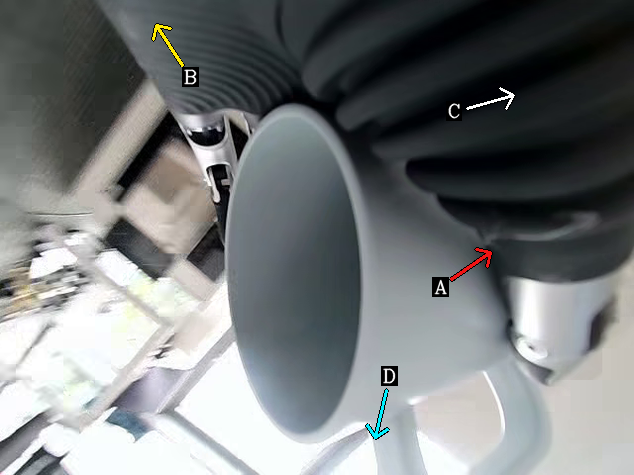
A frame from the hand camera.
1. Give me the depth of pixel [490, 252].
approximately 7.1 centimeters
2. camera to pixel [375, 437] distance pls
approximately 8.7 centimeters
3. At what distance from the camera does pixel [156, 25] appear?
approximately 6.0 centimeters
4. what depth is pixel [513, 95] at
approximately 4.5 centimeters
